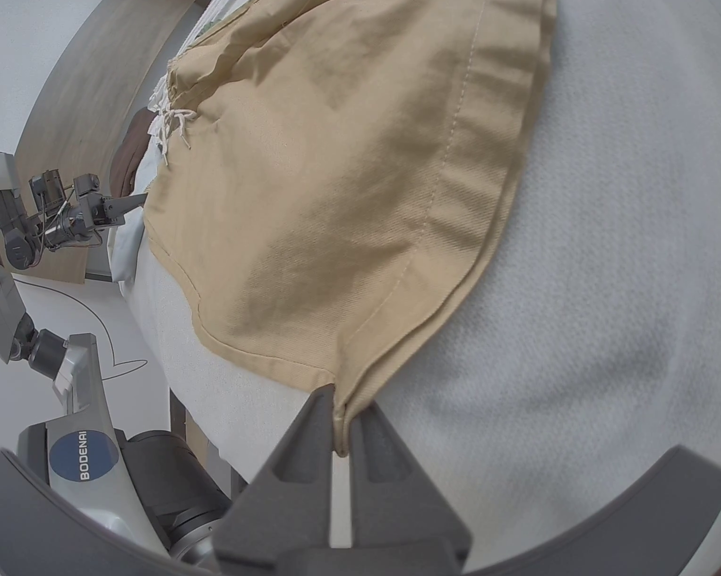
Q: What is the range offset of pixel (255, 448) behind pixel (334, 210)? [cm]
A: Just about 5.4 centimeters.
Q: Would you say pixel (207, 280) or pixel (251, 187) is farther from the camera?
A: Pixel (207, 280).
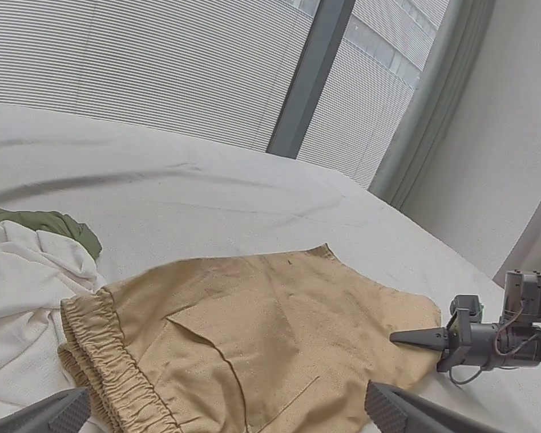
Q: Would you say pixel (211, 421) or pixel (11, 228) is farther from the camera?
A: Pixel (11, 228).
